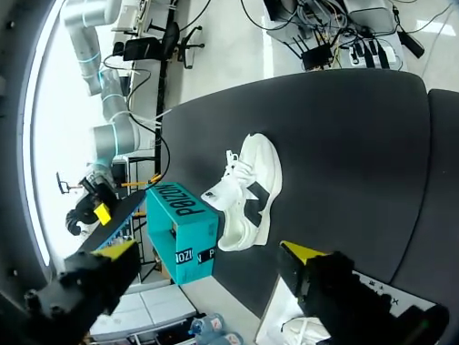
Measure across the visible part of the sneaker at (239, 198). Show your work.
Real size ≈ 28.3 cm
Edges: (225, 251), (257, 134)
Apparent size = sqrt((257 - 225)^2 + (251 - 134)^2) = 121 px
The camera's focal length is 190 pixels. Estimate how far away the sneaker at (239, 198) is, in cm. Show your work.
Distance from the camera = focal length * real size / apparent size = 190 * 28.3 / 121 = 44.4 cm
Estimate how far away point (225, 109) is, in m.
0.58
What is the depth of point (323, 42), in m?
0.72
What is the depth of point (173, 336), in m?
2.09
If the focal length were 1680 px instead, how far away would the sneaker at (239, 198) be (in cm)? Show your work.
Distance from the camera = focal length * real size / apparent size = 1680 * 28.3 / 121 = 392.9 cm
